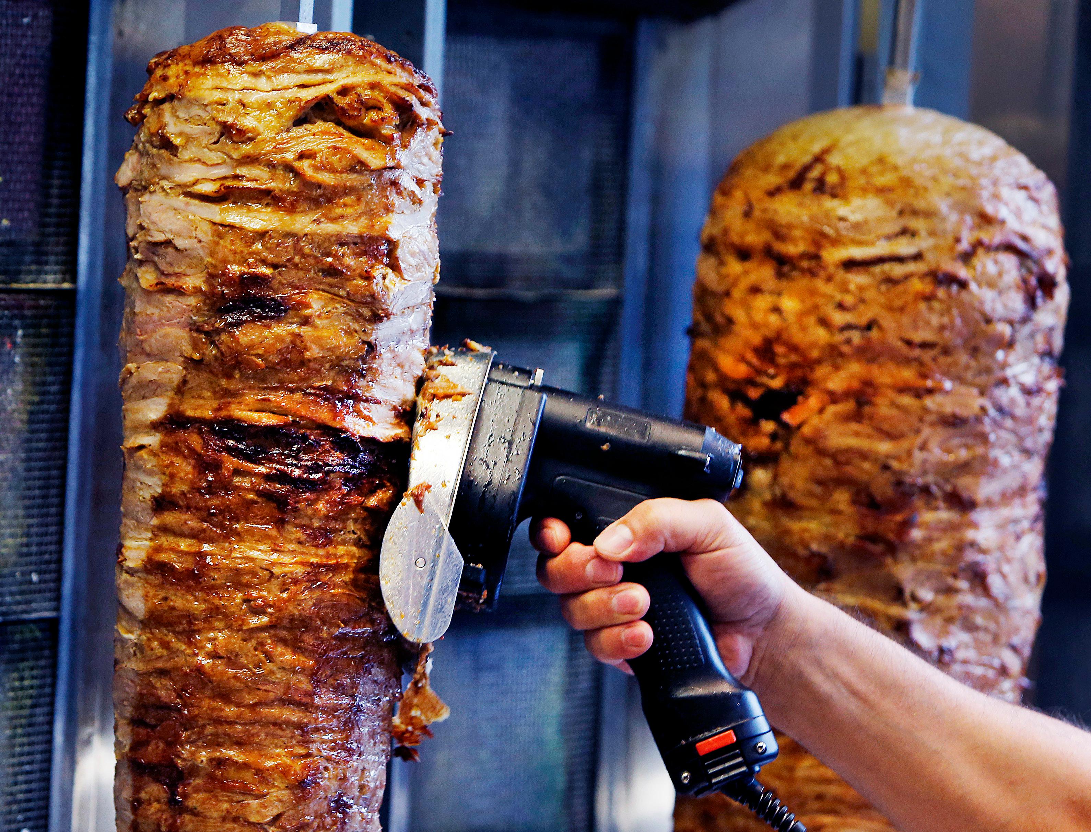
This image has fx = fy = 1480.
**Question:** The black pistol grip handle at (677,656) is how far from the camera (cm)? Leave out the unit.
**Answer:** 57.4

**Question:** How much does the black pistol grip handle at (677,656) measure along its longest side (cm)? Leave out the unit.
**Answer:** 13.0

